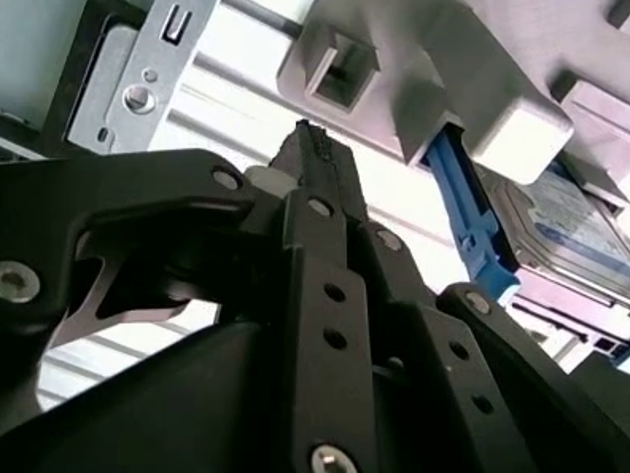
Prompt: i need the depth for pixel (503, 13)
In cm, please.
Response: 33.9 cm

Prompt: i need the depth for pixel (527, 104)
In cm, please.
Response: 22.0 cm

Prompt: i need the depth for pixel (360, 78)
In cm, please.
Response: 32.9 cm

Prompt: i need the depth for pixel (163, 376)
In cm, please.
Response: 7.4 cm

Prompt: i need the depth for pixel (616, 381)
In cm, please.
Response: 167.8 cm

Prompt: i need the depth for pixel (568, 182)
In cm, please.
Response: 36.0 cm

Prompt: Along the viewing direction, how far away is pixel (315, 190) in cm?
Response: 12.6 cm

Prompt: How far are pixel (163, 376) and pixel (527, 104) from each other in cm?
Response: 18.3 cm

